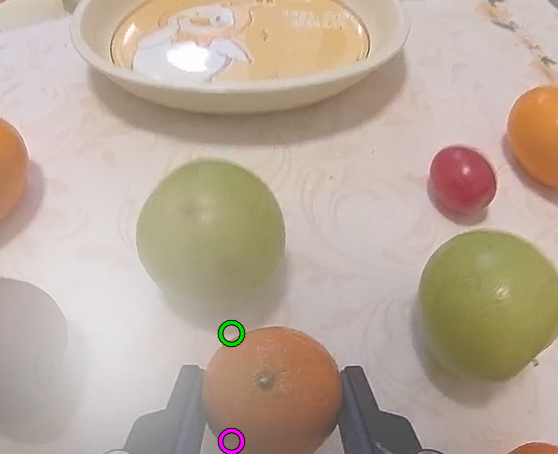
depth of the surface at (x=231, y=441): 0.100 meters.
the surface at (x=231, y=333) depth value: 0.157 meters.
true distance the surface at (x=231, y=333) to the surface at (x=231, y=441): 0.059 meters.
